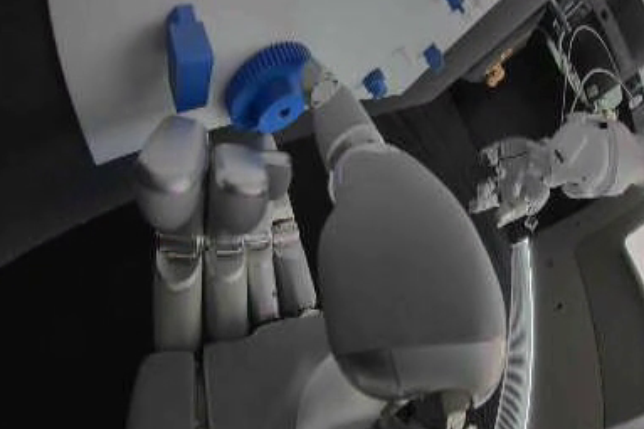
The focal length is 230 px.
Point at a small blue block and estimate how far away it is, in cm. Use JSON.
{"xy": [189, 44], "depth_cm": 6.1}
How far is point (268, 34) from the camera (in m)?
0.11
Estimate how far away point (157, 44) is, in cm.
7.3
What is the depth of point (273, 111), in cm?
12.5
